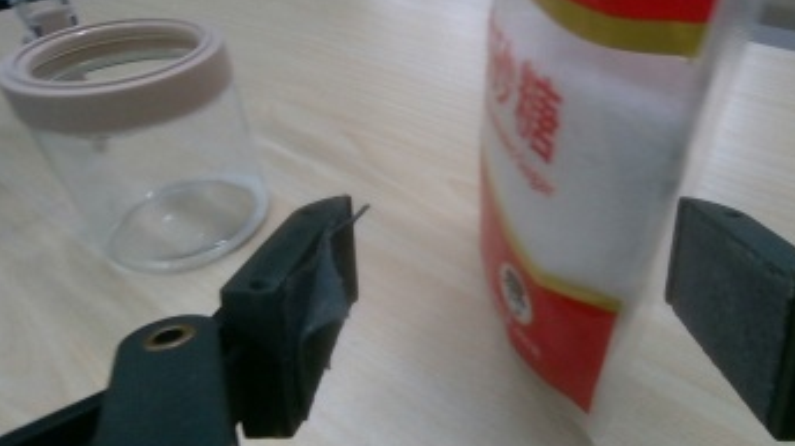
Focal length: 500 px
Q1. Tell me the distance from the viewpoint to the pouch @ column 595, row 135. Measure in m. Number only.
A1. 0.116

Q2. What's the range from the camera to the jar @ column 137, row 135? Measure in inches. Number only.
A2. 7.4

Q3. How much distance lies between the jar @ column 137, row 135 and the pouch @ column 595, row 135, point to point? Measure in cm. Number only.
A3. 16.8

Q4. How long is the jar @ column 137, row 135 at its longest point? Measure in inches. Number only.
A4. 4.4

